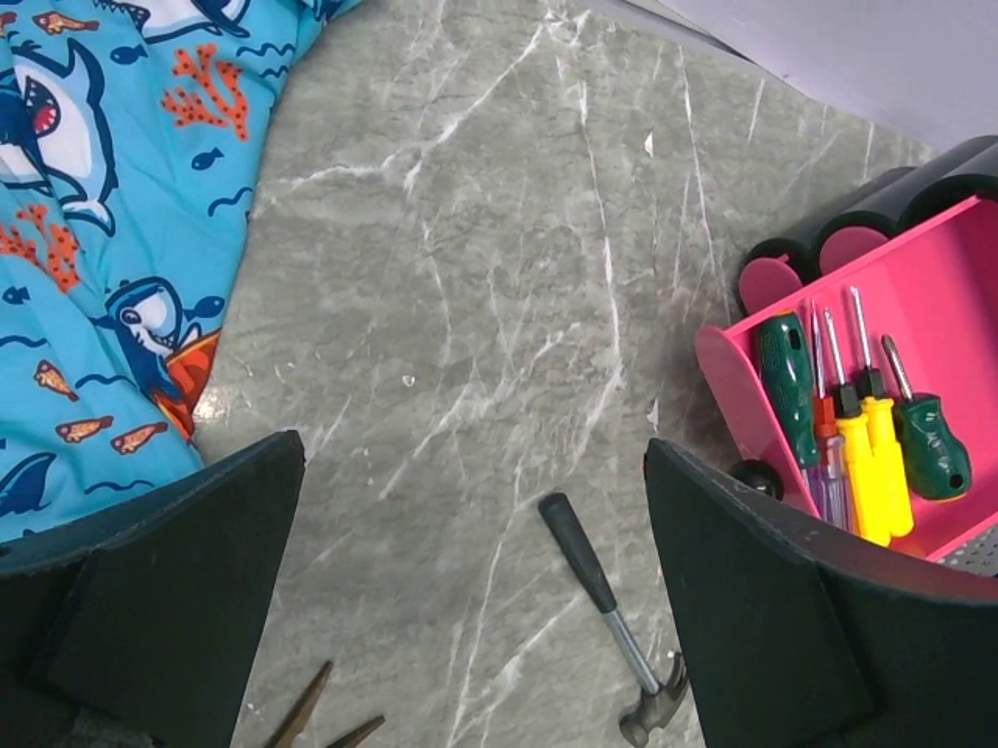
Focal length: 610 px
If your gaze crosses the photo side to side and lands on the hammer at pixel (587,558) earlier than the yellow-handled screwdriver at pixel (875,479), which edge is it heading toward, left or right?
right
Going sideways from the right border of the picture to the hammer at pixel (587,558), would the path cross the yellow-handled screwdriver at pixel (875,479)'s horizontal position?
yes
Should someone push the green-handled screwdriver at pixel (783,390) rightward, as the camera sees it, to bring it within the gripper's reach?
no
